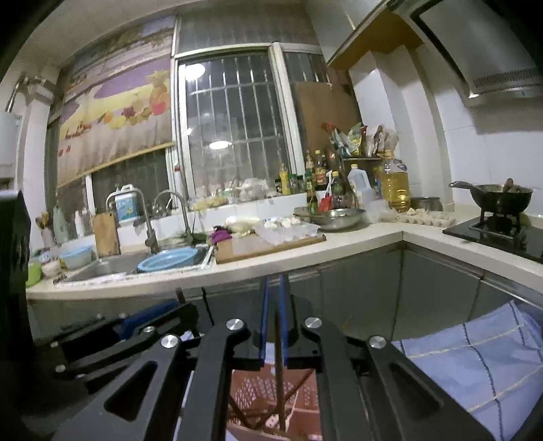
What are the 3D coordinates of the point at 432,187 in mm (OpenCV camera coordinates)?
(873, -243, 881)

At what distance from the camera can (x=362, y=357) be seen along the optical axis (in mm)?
62

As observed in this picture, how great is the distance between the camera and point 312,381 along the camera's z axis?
0.21m

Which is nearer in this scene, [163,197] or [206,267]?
[206,267]

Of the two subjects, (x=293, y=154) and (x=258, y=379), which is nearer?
(x=258, y=379)

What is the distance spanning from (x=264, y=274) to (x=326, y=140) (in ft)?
3.12

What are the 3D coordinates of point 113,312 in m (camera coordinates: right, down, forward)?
(-0.599, 0.299, 0.562)

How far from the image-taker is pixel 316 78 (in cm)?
128.5

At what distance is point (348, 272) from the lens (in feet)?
2.25

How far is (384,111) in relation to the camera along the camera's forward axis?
36.45 inches

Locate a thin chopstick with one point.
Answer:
(280, 383)

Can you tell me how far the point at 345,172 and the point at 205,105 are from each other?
1024 millimetres

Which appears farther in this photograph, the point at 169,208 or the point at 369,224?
the point at 169,208

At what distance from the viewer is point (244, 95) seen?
123.2 cm

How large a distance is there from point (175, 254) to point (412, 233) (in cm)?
95.5

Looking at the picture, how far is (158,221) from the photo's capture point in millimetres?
1043

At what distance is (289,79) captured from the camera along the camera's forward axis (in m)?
1.15

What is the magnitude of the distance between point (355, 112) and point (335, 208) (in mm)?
789
